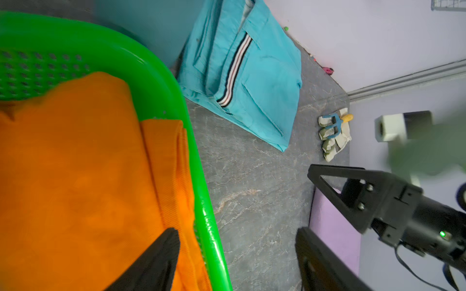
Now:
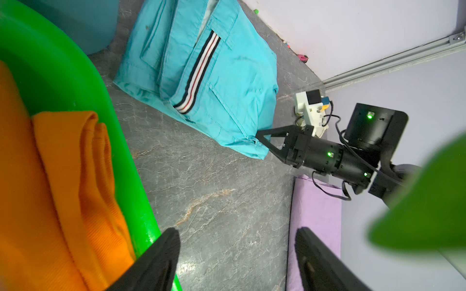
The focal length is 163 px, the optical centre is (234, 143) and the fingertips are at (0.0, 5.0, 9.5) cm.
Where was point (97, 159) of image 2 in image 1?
[184, 155]
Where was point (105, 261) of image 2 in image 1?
[184, 226]
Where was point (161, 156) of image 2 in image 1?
[203, 155]
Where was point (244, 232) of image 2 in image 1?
[266, 230]
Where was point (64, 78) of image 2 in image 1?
[160, 93]
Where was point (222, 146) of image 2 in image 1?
[251, 150]
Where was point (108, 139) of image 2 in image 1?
[187, 140]
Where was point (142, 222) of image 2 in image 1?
[201, 205]
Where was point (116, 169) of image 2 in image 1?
[190, 160]
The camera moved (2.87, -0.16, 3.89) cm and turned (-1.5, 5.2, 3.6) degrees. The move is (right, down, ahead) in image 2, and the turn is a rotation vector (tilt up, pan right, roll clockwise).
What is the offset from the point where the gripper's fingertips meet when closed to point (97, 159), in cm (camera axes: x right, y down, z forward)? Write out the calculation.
Match in image 1: (184, 155)
Lens distortion: small
Without the rotation = (184, 155) rotated by (1.5, -5.2, -3.6) degrees = (168, 155)
Shift in x = 168 − 97 = 71 px
Pixels from centre = 168 − 234 = -66 px
Depth = (focal length × move right − pixels from centre × move ahead) / shift = (163 × 2.87 − (-66) × 3.89) / 71 = (467.81 − (-256.74)) / 71 = 724.55 / 71 = 10.2 cm
Right of the camera = (x − centre x) × depth / focal length = (97 − 234) × 10.2 / 163 = -8.6 cm
Down from the camera = (y − centre y) × depth / focal length = (159 − 143) × 10.2 / 163 = 1.0 cm
Offset = (right, down, depth) − fingertips = (-8.6, 1.0, 10.2) − (0.0, 5.0, 9.5) = (-8.6, -4.0, 0.7) cm
Between the fingers? no
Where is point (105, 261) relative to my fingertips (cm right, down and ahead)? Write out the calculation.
Match in image 1: (184, 226)
Lens distortion: small
Without the rotation = (184, 226) rotated by (1.5, -5.2, -3.6) degrees = (173, 227)
Shift in x = 173 − 105 = 68 px
Pixels from centre = 173 − 234 = -61 px
Depth = (focal length × move right − pixels from centre × move ahead) / shift = (163 × 2.87 − (-61) × 3.89) / 68 = (467.81 − (-237.29)) / 68 = 705.1 / 68 = 10.4 cm
Right of the camera ≈ -8.2 cm
Down from the camera ≈ 7.1 cm
Offset = (right, down, depth) − fingertips = (-8.2, 7.1, 10.4) − (0.0, 5.0, 9.5) = (-8.2, 2.1, 0.9) cm
Between the fingers? no
